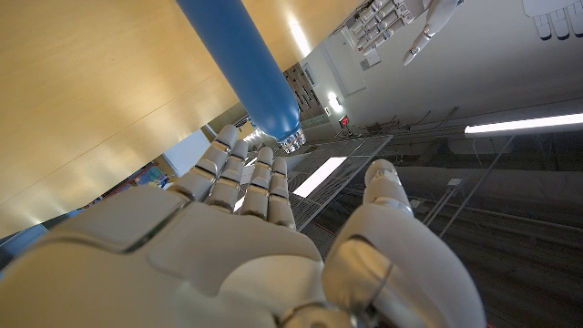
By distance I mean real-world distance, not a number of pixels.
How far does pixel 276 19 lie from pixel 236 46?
0.417 m

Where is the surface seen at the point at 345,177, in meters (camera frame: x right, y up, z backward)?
(1.008, -0.134, -3.495)

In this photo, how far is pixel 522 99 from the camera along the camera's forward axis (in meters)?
3.523

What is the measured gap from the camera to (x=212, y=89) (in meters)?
0.797

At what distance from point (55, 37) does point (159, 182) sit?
15.940ft

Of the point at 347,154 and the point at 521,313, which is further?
the point at 347,154

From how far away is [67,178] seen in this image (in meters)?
0.557

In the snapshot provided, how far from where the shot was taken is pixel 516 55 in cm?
332.0

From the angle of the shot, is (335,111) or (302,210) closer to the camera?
(302,210)

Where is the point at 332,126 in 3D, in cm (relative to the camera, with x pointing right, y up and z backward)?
(147.0, 130.4, -666.3)

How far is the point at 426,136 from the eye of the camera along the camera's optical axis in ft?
15.796

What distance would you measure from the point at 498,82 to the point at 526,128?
144.7 cm

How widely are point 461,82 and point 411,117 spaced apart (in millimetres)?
1168

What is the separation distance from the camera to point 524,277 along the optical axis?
230.6 cm

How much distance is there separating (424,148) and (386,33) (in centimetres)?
558.4

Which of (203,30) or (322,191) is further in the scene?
(322,191)

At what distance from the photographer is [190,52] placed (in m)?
0.418

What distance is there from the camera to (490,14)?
329.0cm

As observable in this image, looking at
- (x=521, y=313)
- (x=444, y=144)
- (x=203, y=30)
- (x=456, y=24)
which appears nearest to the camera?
(x=203, y=30)

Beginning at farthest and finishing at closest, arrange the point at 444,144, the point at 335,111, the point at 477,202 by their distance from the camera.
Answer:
the point at 335,111 > the point at 444,144 > the point at 477,202

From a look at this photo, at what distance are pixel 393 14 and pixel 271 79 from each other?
37.7 centimetres

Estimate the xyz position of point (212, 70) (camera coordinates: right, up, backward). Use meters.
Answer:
(-0.228, 0.276, -0.614)

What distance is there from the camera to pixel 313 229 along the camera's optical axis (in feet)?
11.446
